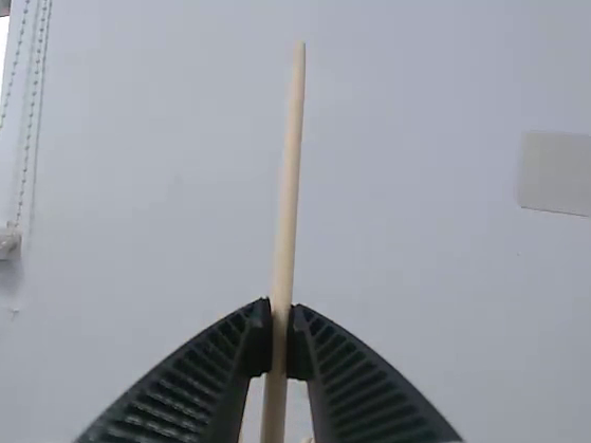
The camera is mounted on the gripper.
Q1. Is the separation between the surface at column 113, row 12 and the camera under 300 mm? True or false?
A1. False.

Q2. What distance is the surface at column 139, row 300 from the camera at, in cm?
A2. 46.7 cm.

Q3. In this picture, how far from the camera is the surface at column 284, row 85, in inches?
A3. 16.5 in.

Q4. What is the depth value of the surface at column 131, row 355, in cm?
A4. 46.9 cm.

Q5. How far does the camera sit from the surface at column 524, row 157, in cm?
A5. 35.0 cm.

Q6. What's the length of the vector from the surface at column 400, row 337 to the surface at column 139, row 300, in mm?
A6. 251 mm.

